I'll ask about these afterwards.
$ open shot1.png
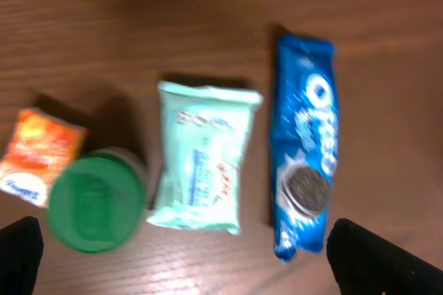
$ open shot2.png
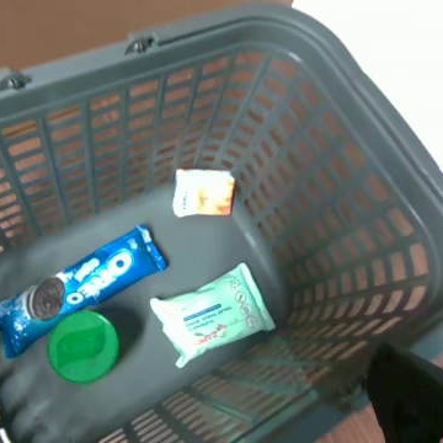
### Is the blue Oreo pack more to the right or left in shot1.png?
right

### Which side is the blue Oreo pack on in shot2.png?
left

